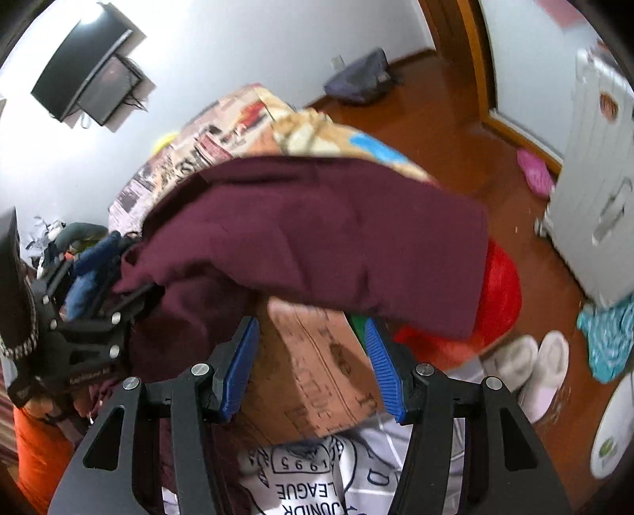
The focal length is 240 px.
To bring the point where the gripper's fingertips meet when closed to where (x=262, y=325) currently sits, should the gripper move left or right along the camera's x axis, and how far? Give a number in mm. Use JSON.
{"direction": "left", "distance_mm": 37}

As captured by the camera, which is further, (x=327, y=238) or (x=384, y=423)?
(x=384, y=423)

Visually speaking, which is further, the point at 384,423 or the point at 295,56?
the point at 295,56

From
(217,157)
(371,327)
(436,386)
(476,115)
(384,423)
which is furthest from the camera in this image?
(476,115)

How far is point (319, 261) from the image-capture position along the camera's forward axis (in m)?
0.158

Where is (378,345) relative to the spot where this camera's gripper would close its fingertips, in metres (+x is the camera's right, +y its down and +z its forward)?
(0.028, -0.001, -0.031)

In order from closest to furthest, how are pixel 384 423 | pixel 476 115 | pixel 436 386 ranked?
pixel 436 386
pixel 384 423
pixel 476 115

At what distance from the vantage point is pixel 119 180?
127.7cm

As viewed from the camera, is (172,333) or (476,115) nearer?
(172,333)

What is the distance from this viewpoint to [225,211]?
0.622ft

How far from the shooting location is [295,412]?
6.44 inches

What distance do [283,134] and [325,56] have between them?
4.719ft

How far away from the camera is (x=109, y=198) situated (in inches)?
51.98

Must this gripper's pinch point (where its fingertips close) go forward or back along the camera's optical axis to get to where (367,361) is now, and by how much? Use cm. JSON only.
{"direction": "forward", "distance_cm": 2.4}

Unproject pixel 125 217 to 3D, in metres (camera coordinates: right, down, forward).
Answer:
(-0.640, -0.157, 0.665)

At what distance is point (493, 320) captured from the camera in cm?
14.4

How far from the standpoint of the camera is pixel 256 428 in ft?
0.558

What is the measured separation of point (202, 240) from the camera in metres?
0.156

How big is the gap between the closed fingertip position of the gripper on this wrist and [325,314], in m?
0.033

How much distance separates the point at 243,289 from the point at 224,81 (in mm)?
1559

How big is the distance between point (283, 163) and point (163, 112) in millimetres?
1533

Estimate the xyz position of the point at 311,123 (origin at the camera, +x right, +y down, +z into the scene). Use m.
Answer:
(0.004, -0.233, 0.365)

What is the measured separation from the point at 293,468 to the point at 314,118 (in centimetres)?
49.1

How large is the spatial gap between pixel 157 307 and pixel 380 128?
50.21 inches

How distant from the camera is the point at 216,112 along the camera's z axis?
67.2 cm

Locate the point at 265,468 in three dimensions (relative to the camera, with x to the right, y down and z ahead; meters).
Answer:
(-0.038, 0.182, 0.156)

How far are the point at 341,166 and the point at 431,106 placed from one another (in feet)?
4.218
